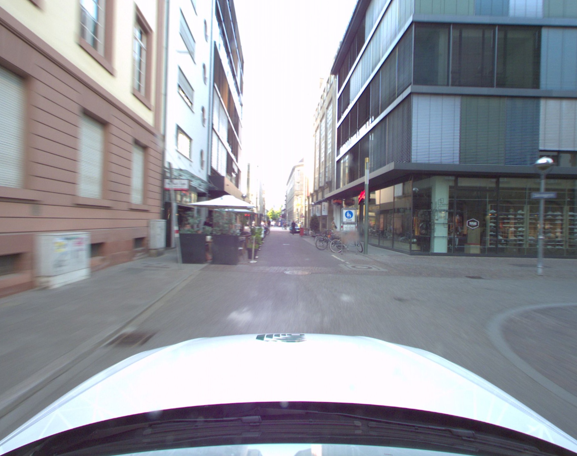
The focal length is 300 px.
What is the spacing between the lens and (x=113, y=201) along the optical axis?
28.0 ft

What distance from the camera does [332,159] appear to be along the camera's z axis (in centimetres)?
3328

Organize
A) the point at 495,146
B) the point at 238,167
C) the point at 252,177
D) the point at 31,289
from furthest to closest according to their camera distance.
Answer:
1. the point at 252,177
2. the point at 238,167
3. the point at 495,146
4. the point at 31,289

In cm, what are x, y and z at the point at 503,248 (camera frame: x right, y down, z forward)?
(1158, 106, 1665)

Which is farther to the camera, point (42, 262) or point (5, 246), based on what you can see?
point (42, 262)

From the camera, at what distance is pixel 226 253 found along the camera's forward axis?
32.8ft

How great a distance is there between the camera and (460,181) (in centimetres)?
1463

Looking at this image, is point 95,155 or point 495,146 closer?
point 95,155

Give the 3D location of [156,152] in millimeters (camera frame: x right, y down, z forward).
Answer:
(-5335, -2995, 11625)

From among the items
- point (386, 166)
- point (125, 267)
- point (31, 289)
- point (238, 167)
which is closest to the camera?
point (31, 289)

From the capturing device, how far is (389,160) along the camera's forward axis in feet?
54.0

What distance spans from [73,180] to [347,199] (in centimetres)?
2180

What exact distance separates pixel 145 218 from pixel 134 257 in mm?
1560

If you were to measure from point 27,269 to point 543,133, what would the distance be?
19.7 meters

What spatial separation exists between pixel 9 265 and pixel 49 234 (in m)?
0.86

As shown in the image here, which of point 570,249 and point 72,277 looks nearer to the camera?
point 72,277

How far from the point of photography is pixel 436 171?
44.7 feet

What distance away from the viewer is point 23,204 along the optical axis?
5403mm

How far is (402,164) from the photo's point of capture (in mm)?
13270

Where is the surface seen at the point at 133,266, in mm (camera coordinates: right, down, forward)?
(-4727, 1148, 8844)

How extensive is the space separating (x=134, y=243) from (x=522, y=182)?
17.4 m

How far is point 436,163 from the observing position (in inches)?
532

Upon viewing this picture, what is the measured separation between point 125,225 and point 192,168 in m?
8.26
